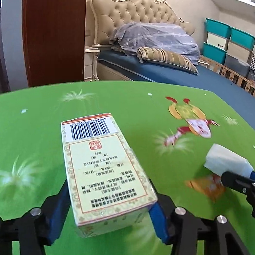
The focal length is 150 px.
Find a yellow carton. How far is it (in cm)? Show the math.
Position in the image: (102, 170)
Opposite edges: (67, 181), (140, 164)
Size in pixels = √((140 - 67)² + (181 - 164)²) = 75 px
Real size ≈ 5.0 cm
Depth = focal length · real size / size in pixels = 150 · 5.0 / 75 = 10.0 cm
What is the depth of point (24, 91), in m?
0.308
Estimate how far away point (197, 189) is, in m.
0.149
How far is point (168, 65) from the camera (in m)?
1.059
